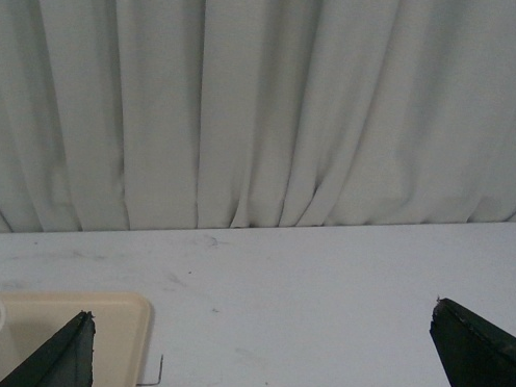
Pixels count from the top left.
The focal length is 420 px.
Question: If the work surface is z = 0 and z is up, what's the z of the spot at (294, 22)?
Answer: It's 29.2 cm up.

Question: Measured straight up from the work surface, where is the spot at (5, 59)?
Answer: It's 26.0 cm up.

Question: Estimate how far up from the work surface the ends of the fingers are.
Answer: The tips are 26.7 cm up.

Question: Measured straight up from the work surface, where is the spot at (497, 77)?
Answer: It's 23.2 cm up.

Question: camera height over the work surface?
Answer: It's 33.8 cm up.

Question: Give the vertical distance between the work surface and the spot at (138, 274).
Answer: It's 0.0 cm up.

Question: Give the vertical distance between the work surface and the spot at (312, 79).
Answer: Its height is 23.2 cm.

